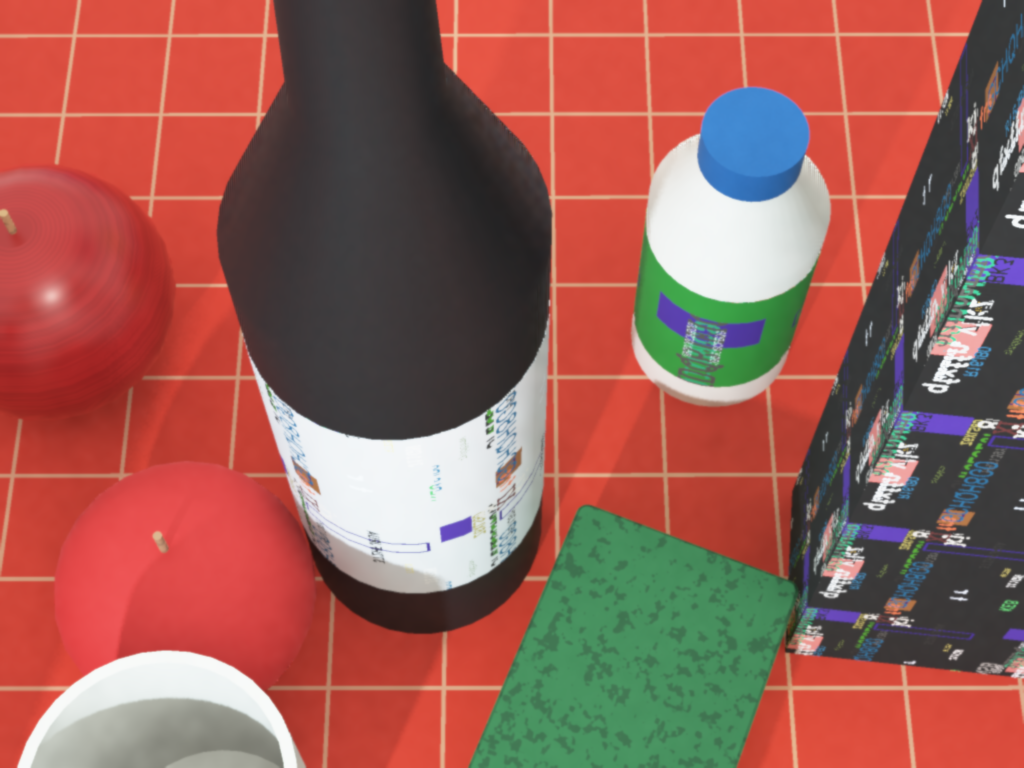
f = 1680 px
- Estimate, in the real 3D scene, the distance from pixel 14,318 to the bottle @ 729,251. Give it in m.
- Straight line: 0.213 m.
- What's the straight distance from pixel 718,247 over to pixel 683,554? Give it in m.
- Close to 0.092 m.
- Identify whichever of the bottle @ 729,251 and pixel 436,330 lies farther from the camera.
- It would be the bottle @ 729,251.
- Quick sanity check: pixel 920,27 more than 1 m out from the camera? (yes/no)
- no
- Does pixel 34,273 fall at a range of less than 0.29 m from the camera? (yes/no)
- no
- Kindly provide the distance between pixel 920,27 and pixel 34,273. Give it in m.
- That's roughly 0.340 m.
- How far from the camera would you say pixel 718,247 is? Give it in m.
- 0.485 m from the camera.
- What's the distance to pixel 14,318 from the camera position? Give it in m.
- Around 0.503 m.
